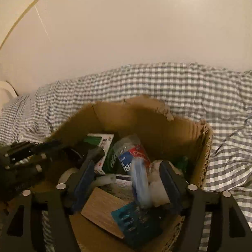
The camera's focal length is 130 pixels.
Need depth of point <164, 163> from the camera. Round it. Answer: 10 cm
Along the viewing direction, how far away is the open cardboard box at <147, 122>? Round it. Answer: 23 cm
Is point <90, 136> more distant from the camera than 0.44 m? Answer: No
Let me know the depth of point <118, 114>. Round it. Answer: 26 cm
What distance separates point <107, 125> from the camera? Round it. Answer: 29 cm
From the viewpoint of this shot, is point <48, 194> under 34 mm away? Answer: No
